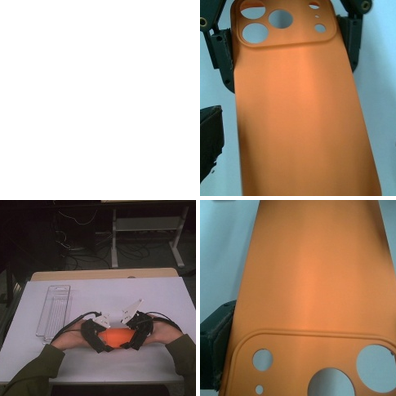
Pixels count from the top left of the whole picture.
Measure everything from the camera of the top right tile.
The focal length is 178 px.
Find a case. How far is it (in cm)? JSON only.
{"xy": [299, 110], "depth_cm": 11.5}
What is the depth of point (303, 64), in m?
0.123
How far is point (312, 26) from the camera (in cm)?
13.1
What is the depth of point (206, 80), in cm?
18.8
